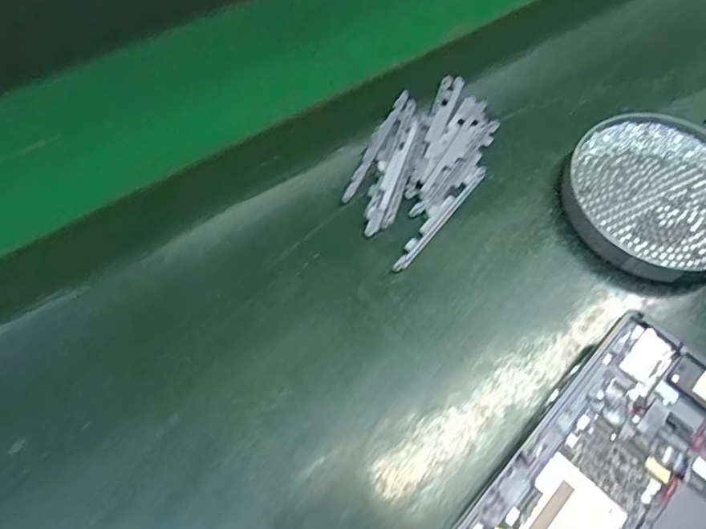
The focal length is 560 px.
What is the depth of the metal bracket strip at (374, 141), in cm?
36.6
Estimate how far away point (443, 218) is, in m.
0.347
